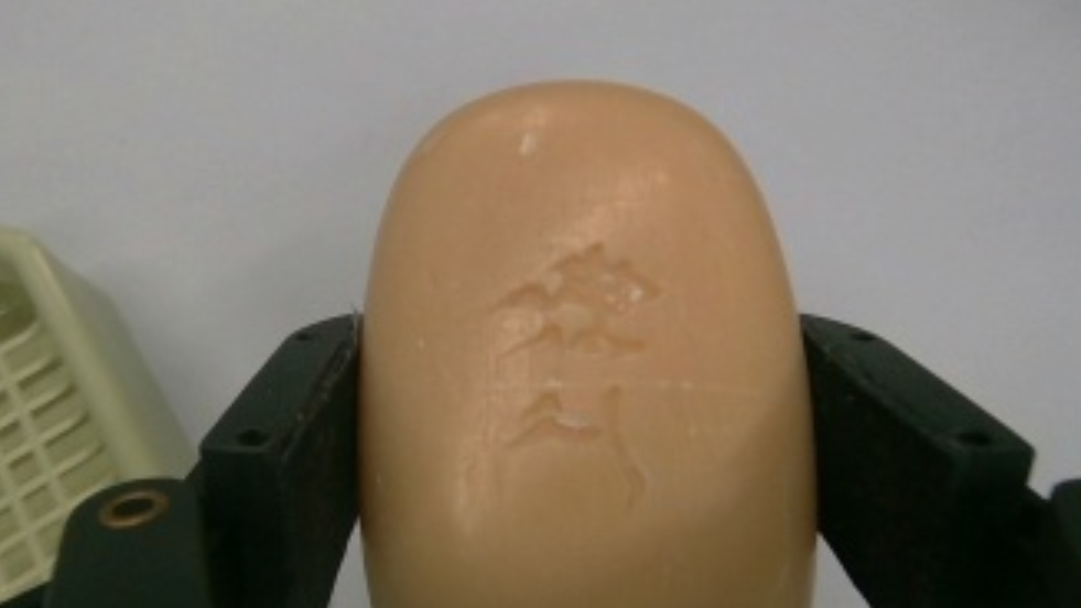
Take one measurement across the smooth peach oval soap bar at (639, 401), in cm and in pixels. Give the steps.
Real size ≈ 5.0 cm
Edge pixels: (361, 401), (808, 401)
Size in the image = 808 - 361 = 447 px
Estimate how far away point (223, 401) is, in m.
0.190
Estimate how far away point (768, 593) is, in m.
0.074
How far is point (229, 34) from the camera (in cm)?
24.9
